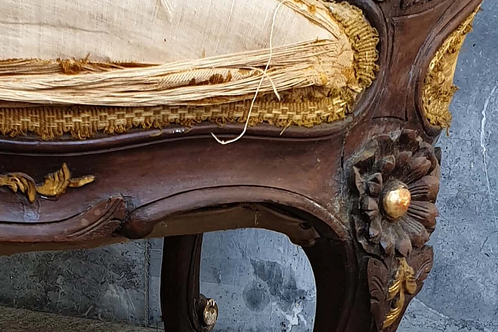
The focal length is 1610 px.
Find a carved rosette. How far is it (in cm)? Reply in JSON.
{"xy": [394, 217], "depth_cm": 98.3}
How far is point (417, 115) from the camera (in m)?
0.992
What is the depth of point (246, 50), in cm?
91.2
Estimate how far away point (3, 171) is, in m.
0.908
